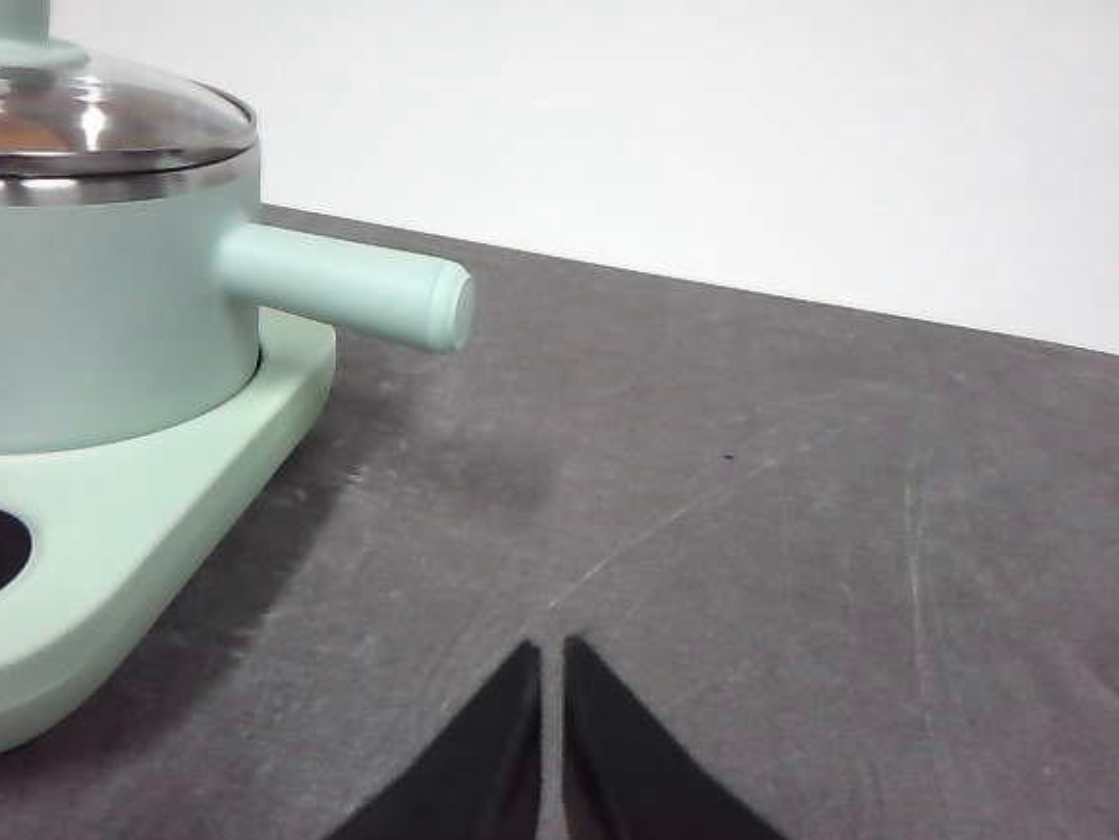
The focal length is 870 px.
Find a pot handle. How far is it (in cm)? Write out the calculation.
Location: (388, 294)
Endpoints: (219, 251), (471, 314)
Apparent size = sqrt((471 - 219)^2 + (314 - 251)^2) = 260 px
True size ≈ 8.6 cm
Depth = focal length * true size / apparent size = 870 * 8.6 / 260 = 28.8 cm
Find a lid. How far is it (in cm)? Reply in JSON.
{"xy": [12, 101], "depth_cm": 25.1}
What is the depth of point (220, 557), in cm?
33.3
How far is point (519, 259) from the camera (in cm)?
69.3
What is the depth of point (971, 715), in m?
0.317
